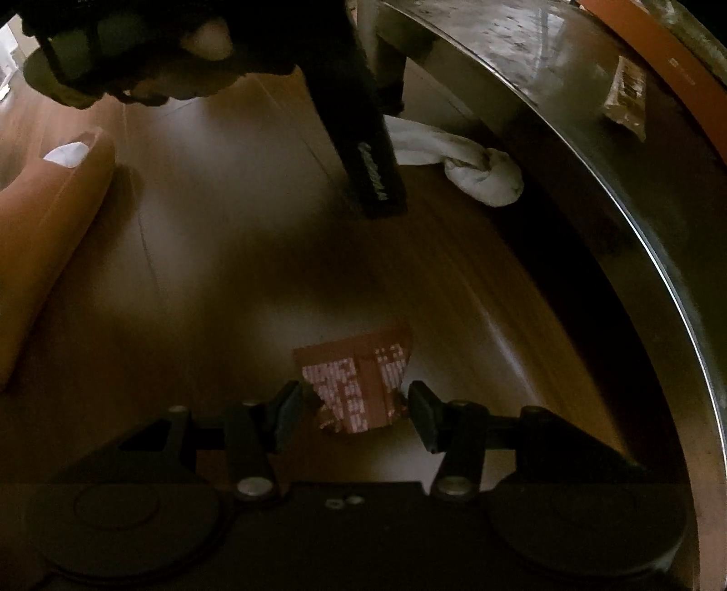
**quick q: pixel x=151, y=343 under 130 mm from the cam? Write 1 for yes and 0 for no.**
0

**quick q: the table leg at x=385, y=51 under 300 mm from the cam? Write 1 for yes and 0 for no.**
1

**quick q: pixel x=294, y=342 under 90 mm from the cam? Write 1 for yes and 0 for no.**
0

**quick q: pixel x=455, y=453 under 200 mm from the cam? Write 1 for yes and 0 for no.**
1

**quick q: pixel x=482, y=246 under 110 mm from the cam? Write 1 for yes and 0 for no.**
0

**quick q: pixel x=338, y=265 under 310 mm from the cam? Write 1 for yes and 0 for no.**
1

